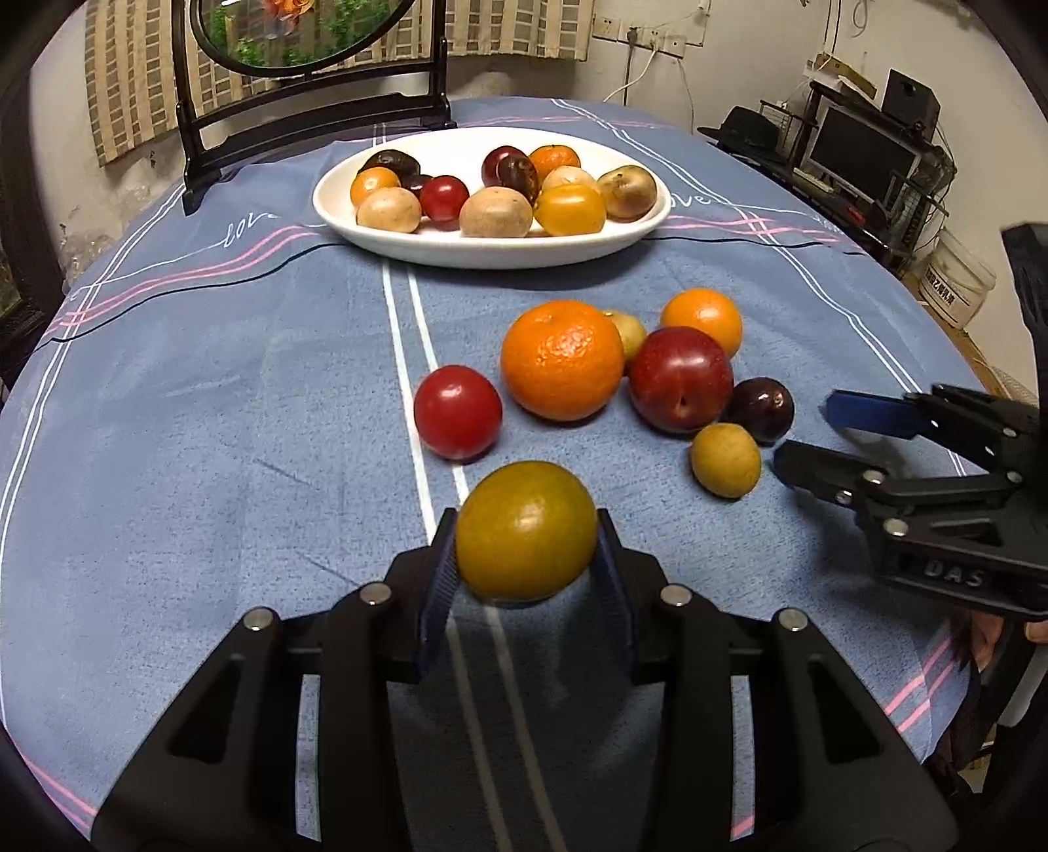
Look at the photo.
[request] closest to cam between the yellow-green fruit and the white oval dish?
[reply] The yellow-green fruit
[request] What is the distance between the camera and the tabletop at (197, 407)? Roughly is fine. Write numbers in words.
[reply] Fourteen centimetres
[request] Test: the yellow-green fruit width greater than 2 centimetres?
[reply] Yep
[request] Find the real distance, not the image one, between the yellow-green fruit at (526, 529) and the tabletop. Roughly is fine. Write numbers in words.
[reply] Sixteen centimetres
